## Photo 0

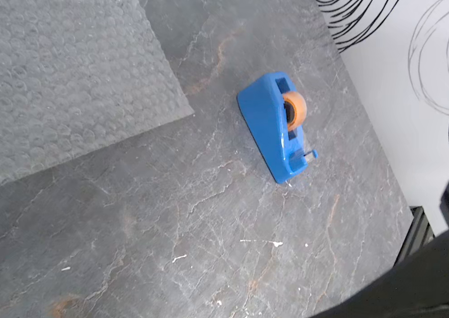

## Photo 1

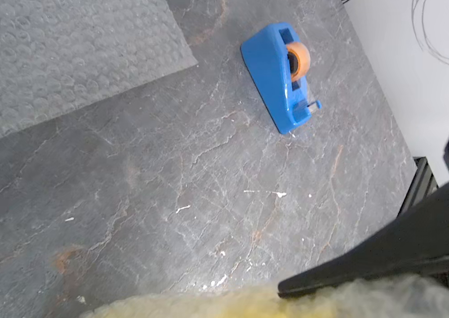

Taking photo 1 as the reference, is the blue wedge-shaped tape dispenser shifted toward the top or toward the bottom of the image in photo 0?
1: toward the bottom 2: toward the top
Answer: 1
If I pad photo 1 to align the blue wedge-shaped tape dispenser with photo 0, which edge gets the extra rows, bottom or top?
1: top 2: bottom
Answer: 1
